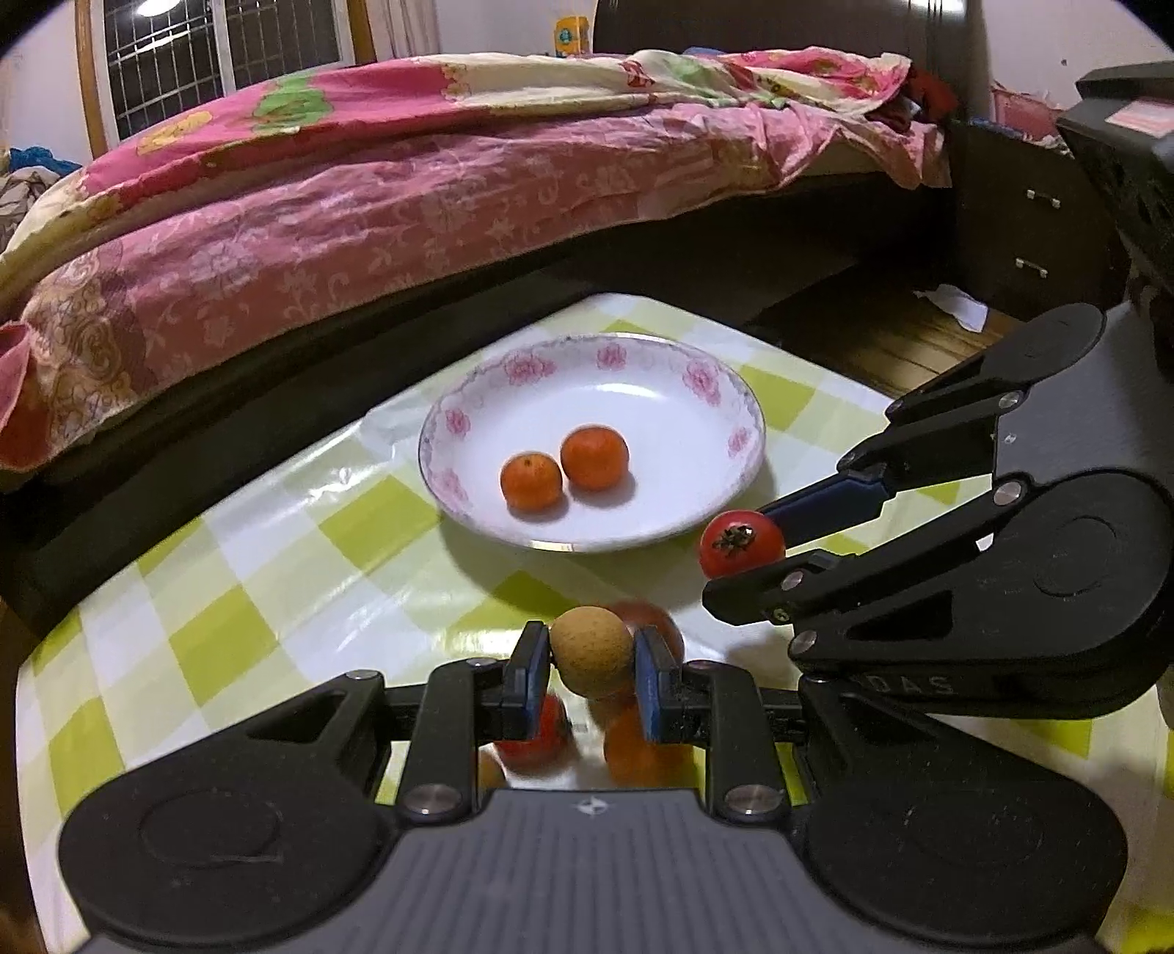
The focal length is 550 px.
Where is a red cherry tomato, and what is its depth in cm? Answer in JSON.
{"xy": [739, 541], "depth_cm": 16.6}
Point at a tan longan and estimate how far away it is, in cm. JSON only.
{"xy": [591, 650], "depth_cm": 14.6}
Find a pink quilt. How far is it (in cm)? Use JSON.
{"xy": [367, 206], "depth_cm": 29.9}
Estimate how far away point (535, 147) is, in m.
0.36
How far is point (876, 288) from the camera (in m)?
1.12
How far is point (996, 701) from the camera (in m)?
0.07
